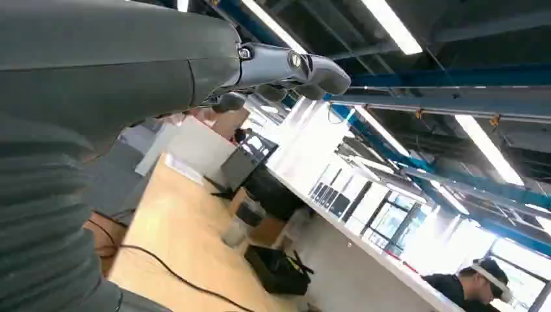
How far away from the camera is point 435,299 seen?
45.0 cm
